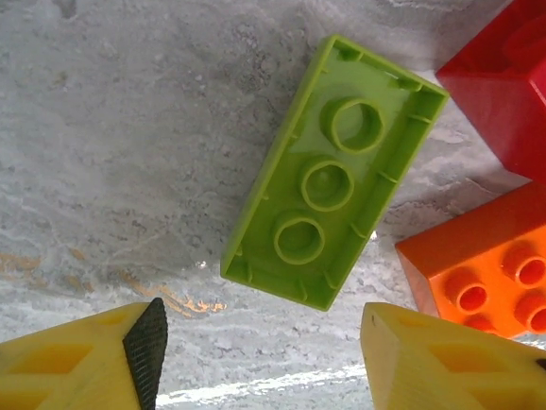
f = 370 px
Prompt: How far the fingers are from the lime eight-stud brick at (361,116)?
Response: roughly 5.7 centimeters

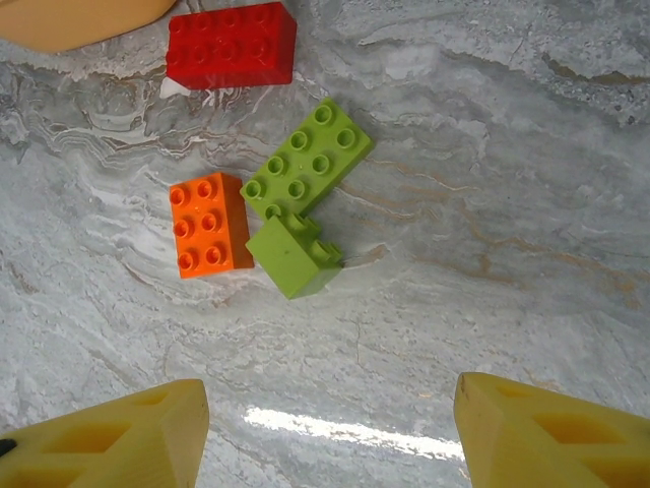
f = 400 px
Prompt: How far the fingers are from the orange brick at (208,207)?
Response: roughly 12.6 centimeters

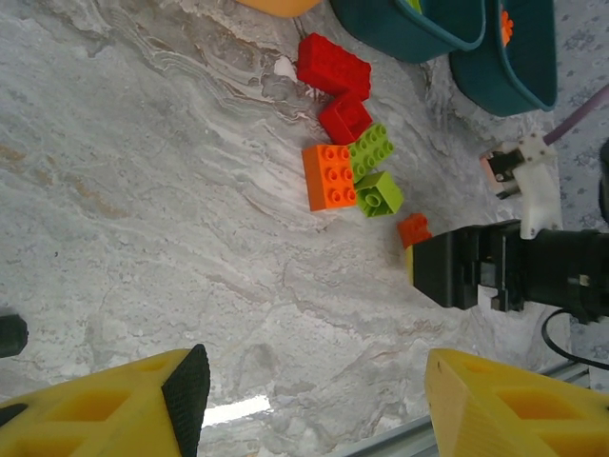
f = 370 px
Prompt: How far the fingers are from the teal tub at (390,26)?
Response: roughly 30.4 centimeters

